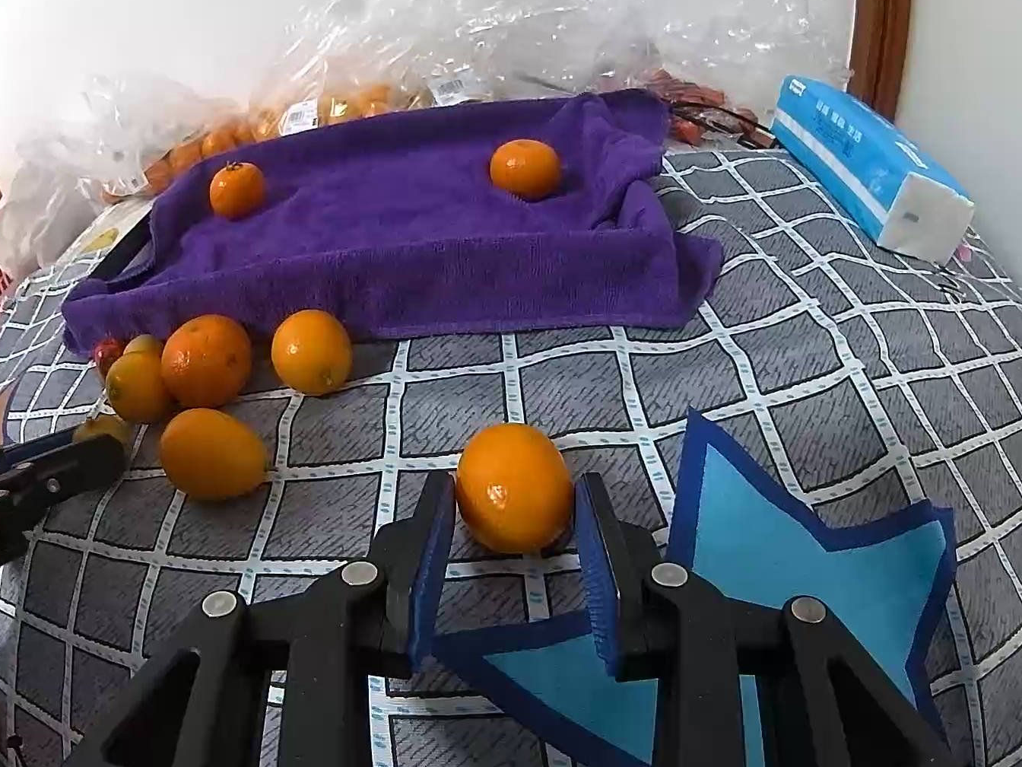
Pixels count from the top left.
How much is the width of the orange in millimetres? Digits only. 28
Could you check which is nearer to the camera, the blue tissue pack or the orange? orange
